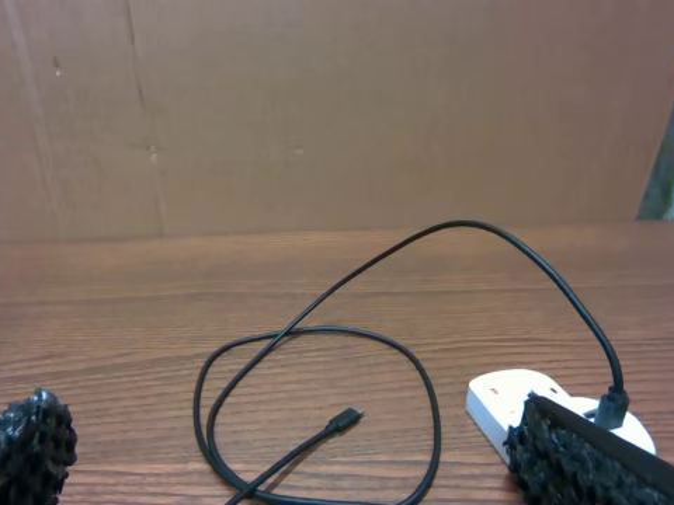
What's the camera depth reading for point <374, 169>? 60.6 cm
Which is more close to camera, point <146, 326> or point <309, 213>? Point <146, 326>
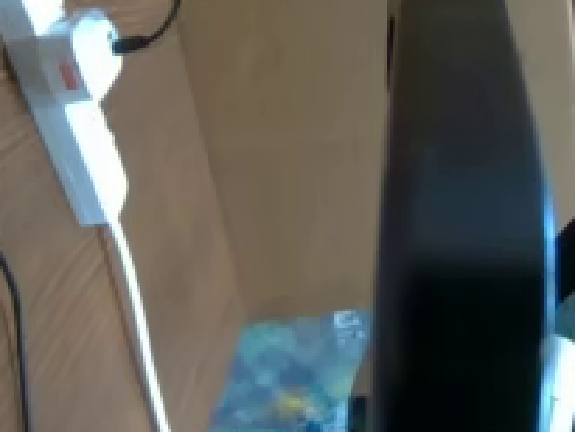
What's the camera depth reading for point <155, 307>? 81.9 cm
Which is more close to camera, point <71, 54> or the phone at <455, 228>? The phone at <455, 228>
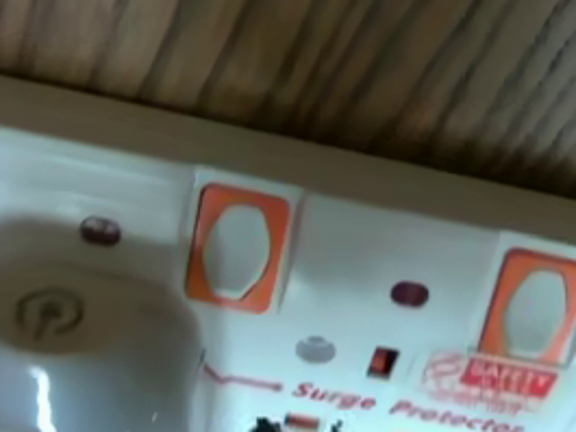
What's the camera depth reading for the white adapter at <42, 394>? 9.8 cm
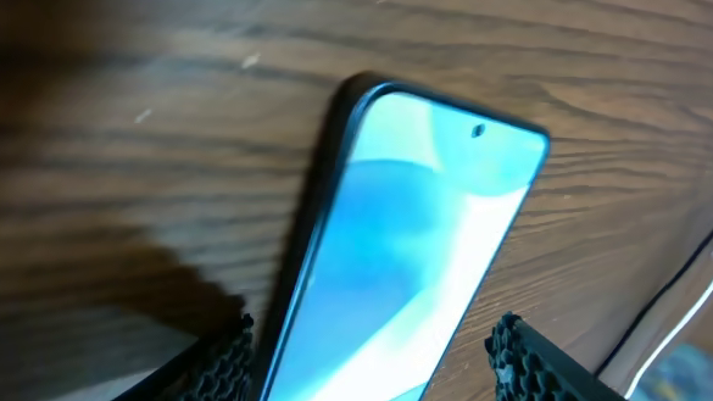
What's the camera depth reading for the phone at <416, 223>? 10.4 cm
